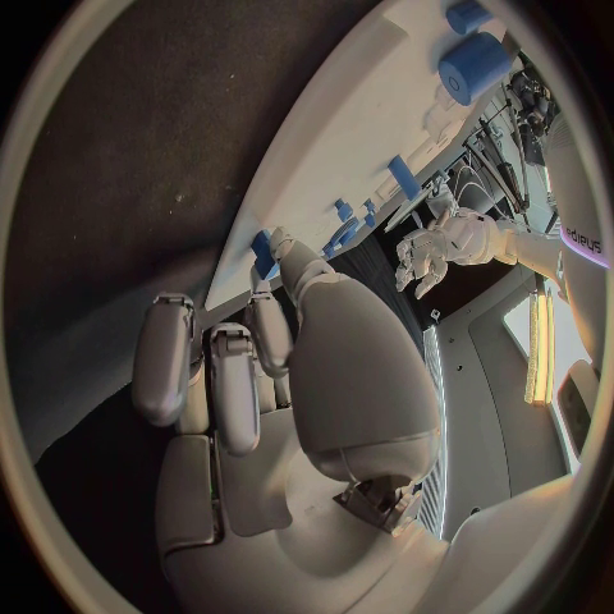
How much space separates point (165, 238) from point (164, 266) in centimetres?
1.9

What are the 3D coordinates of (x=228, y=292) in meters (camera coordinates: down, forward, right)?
(-0.013, 0.175, -0.079)

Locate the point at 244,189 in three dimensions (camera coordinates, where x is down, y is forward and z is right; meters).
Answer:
(-0.054, 0.087, -0.033)

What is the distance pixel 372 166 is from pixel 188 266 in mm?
154

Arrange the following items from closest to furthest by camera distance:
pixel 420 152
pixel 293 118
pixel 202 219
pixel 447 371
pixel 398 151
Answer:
pixel 293 118 < pixel 202 219 < pixel 398 151 < pixel 420 152 < pixel 447 371

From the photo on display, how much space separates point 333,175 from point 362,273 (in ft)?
5.557

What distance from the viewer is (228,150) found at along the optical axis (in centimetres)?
6.0

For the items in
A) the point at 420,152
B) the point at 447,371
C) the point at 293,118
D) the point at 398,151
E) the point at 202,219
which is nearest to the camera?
the point at 293,118

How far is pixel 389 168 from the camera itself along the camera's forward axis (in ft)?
0.439

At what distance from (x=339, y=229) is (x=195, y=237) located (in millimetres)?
240

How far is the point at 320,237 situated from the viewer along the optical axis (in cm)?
24.6

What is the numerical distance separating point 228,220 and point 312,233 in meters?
0.125

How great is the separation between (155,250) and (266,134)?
74 mm

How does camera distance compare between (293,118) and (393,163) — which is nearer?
(293,118)

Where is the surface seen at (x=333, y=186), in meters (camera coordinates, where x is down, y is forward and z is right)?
(-0.067, 0.107, 0.021)

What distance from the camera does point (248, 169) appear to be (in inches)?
3.04

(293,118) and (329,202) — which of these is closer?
(293,118)

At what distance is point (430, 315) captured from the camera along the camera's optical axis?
95.41 inches

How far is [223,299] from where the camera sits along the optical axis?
0.182 m

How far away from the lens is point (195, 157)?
52 millimetres

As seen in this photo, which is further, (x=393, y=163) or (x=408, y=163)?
(x=408, y=163)

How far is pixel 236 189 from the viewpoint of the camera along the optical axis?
82 mm

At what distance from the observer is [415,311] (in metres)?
2.542
